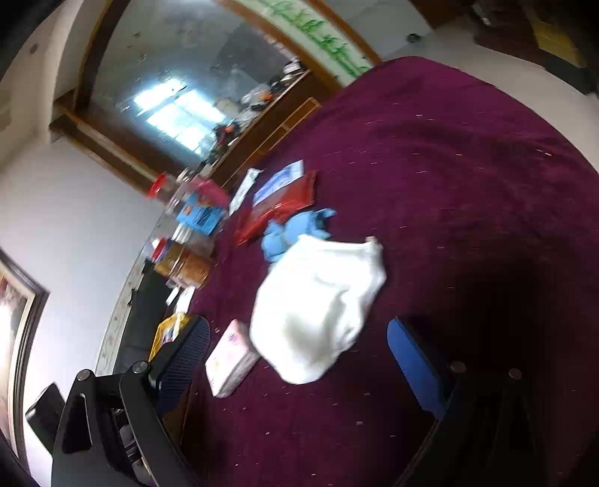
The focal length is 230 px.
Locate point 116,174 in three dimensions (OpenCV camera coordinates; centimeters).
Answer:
(-144.7, -61.9, 133.7)

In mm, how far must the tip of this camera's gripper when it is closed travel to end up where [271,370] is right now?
95

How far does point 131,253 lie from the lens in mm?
1461

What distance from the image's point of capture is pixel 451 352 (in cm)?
9.2

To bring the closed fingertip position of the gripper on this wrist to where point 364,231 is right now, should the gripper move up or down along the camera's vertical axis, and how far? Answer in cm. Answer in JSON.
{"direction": "up", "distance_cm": 5.5}

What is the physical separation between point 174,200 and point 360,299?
0.551m

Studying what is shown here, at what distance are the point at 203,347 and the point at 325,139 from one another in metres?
0.390

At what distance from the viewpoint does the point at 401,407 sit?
96 mm

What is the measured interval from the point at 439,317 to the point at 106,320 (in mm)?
1818

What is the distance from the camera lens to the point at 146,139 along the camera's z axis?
1339mm

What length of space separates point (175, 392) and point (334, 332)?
0.091 meters

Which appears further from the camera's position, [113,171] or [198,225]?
[113,171]

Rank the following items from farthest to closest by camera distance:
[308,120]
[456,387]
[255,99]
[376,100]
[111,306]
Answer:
[111,306] > [255,99] > [308,120] > [376,100] > [456,387]

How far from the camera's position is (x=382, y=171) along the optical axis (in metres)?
0.214

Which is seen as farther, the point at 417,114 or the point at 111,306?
the point at 111,306

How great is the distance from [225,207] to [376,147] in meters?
0.466

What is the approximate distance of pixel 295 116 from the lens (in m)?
0.990

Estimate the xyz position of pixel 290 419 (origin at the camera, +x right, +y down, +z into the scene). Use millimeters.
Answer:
(-6, 127, 143)

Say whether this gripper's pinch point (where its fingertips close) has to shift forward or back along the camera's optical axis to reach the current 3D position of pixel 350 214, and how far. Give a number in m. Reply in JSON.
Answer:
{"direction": "forward", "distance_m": 0.091}

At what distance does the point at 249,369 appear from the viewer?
206 mm

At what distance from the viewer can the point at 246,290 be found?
303 mm

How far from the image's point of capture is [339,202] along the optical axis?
243mm

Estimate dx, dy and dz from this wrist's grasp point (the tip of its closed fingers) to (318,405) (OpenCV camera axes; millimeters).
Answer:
(13, 70, 6)

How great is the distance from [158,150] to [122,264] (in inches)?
35.81

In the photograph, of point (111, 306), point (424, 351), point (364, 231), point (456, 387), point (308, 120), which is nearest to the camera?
point (456, 387)

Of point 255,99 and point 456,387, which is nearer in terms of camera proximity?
point 456,387

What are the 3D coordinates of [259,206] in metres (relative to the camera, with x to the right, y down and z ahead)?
(-0.064, -0.076, 0.374)
